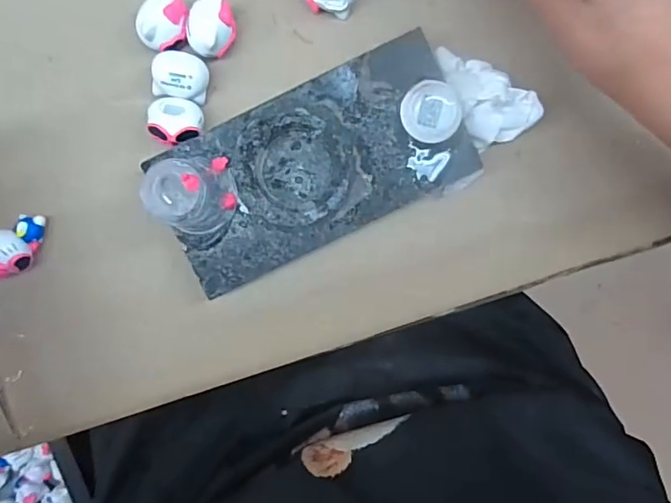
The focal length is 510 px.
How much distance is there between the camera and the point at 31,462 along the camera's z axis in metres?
0.50

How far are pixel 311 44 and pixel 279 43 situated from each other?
0.02 meters

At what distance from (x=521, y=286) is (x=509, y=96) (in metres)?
0.10

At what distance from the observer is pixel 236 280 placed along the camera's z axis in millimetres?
248

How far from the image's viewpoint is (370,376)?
0.980ft

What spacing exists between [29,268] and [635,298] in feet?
3.95

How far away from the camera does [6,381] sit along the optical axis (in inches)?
10.43

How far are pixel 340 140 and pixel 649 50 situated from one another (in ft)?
0.42

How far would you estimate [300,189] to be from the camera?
0.24 metres

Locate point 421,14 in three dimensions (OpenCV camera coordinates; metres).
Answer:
(0.044, -0.123, 0.265)

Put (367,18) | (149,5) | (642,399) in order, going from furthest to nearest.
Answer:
1. (642,399)
2. (367,18)
3. (149,5)

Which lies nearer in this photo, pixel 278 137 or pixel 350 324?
pixel 278 137

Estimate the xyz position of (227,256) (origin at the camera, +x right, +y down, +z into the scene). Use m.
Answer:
(-0.052, 0.002, 0.247)

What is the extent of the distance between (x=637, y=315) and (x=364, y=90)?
3.708ft

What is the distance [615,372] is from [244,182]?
3.877 ft

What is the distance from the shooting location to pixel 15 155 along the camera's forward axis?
253 mm

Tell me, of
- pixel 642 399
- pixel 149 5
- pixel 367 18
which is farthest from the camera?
pixel 642 399

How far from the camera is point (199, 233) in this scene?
9.69 inches

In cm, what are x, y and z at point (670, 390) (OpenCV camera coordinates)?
(72.6, 30.0, 110.7)

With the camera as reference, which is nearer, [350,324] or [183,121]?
[183,121]

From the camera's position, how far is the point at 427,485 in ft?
0.66

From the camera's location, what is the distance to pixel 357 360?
1.000ft

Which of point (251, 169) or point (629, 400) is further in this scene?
point (629, 400)
